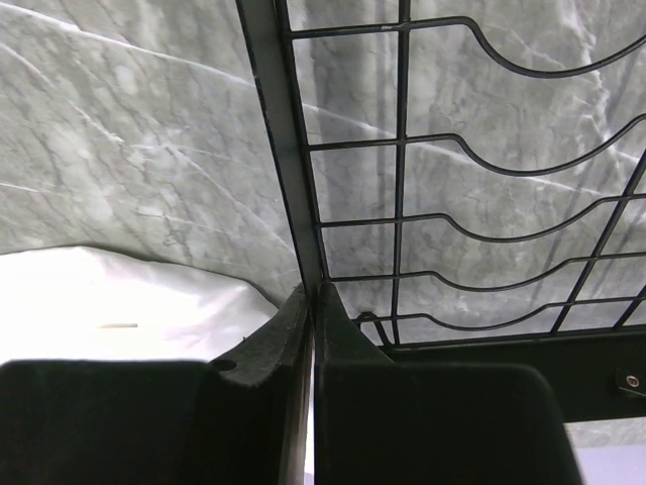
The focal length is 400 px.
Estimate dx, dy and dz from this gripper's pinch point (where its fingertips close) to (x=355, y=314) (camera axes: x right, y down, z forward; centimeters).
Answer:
(2.1, 2.7, 9.5)

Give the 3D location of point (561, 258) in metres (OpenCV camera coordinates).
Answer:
(0.126, 0.010, 0.215)

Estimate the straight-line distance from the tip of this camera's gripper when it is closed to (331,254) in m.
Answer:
0.06

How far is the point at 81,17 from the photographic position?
12.4 centimetres

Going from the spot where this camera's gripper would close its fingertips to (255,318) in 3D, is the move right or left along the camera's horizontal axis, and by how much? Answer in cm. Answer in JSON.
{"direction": "left", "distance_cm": 3.4}

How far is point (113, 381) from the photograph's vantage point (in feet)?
0.11

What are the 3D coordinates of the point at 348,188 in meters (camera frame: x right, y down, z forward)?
(0.008, -0.023, 0.176)

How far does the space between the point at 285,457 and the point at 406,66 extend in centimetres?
12.6

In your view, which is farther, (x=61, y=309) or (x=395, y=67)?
(x=61, y=309)

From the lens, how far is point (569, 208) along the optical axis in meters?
0.19

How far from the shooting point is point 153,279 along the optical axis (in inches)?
7.53

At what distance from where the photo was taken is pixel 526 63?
0.459 feet

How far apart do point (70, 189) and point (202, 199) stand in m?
0.06

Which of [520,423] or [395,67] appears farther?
[395,67]

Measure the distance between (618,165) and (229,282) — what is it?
191 mm

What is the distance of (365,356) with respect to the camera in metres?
0.08

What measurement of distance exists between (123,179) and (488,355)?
0.685 feet

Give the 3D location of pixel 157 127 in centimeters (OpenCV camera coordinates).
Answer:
(-6.7, -4.3, 15.2)

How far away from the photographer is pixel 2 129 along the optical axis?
0.491 feet

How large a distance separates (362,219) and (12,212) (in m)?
0.16

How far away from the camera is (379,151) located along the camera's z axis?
163 mm

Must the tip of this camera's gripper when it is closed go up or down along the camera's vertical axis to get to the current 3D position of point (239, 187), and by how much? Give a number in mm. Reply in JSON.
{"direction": "up", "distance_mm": 42}

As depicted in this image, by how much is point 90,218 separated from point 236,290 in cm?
7.6

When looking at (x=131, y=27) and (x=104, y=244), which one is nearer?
(x=131, y=27)

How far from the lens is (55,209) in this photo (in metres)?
0.18

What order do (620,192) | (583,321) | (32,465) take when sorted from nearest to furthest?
1. (32,465)
2. (620,192)
3. (583,321)

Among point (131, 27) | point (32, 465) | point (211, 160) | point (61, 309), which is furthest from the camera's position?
point (61, 309)
